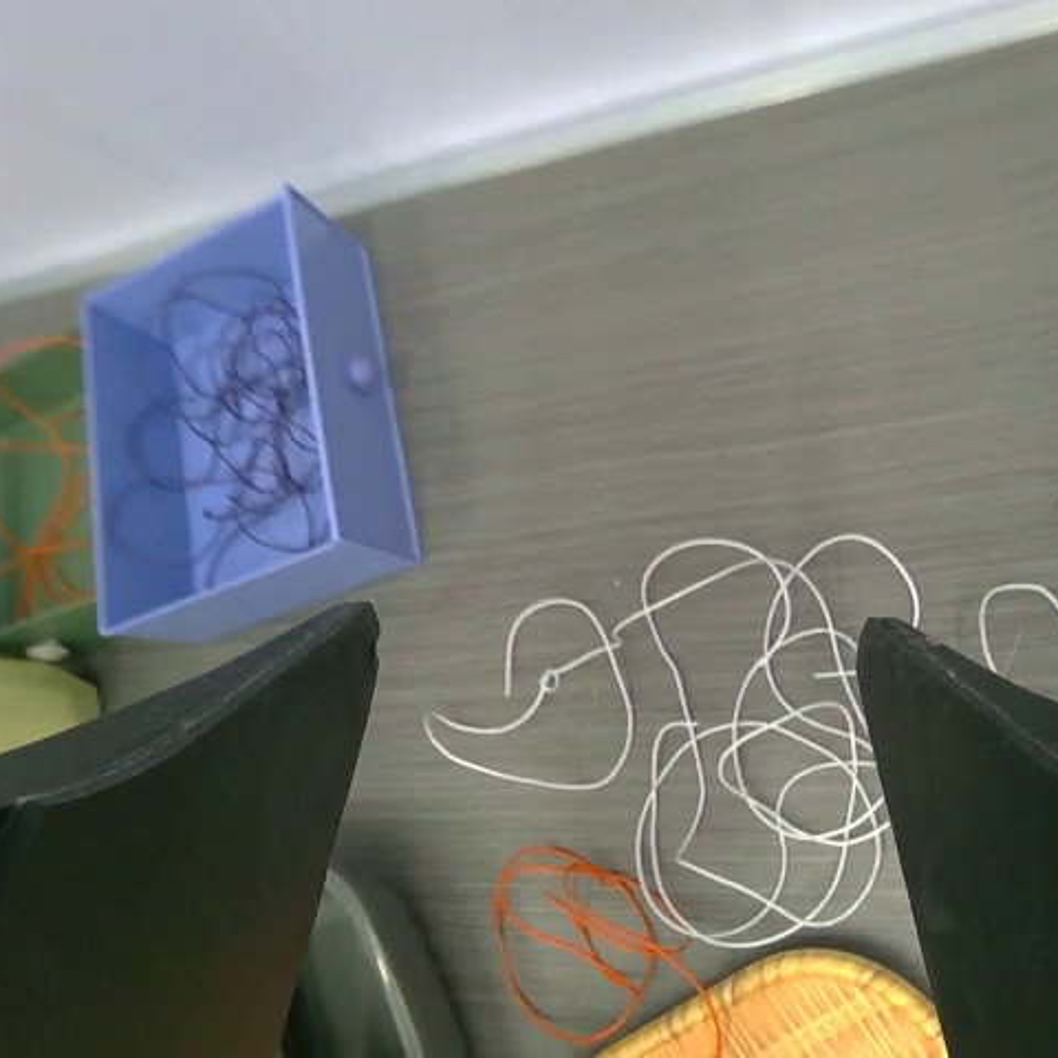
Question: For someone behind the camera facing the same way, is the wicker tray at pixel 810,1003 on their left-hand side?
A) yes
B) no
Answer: B

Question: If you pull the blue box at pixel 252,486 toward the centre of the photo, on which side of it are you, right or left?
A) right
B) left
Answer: A

